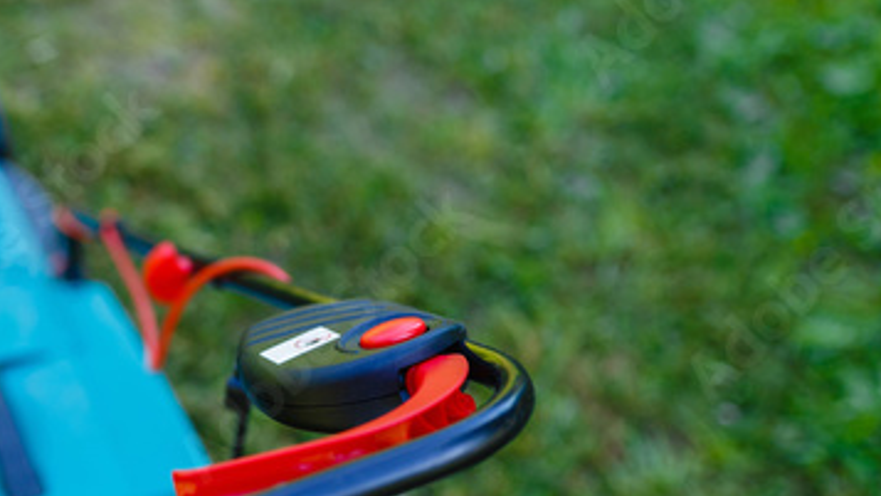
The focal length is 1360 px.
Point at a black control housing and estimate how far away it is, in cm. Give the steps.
Location: (334, 361)
Edges: (240, 381), (465, 336)
Apparent span = sqrt((465 - 240)^2 + (381 - 336)^2) = 229 px
True span: about 12.1 cm
Depth = focal length * true span / apparent span = 1360 * 12.1 / 229 = 71.9 cm
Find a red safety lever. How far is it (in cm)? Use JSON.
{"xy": [339, 447], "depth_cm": 67.3}
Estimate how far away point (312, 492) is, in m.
0.613
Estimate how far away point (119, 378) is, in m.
1.039
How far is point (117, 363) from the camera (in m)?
1.057
